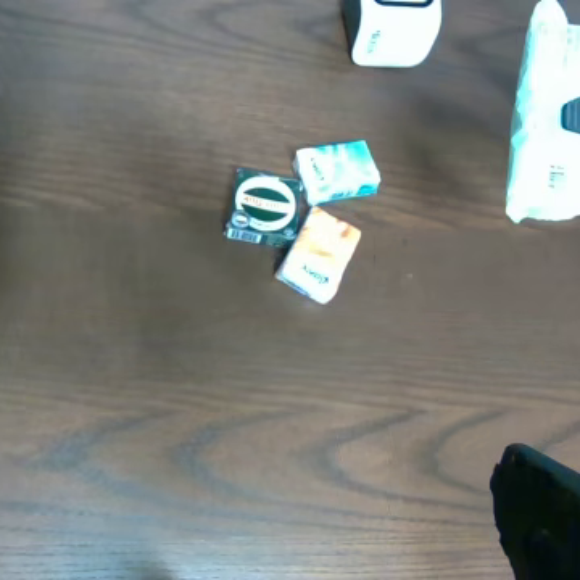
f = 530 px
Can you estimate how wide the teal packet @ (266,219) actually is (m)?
For the teal packet @ (266,219), the width is 0.064 m.
